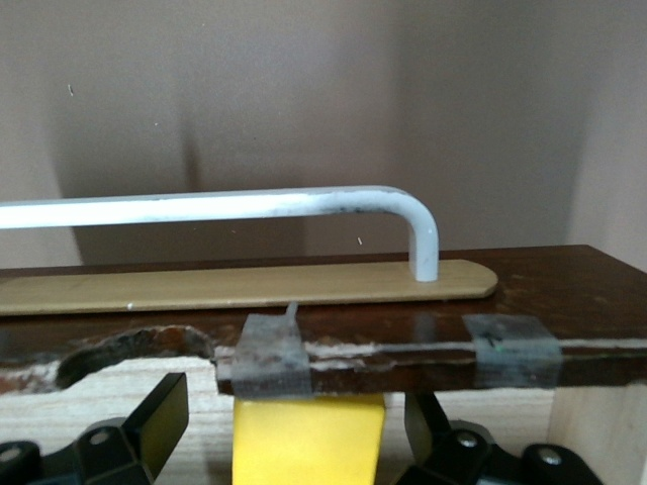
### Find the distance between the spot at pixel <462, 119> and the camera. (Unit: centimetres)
About 26 centimetres

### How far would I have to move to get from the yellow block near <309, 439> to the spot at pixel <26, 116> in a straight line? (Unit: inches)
About 11 inches

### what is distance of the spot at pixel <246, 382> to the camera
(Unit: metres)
About 0.10 metres

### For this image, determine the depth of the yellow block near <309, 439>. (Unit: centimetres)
About 13 centimetres

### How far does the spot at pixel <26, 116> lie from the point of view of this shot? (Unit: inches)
About 10 inches

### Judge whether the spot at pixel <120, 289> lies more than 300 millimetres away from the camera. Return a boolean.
False

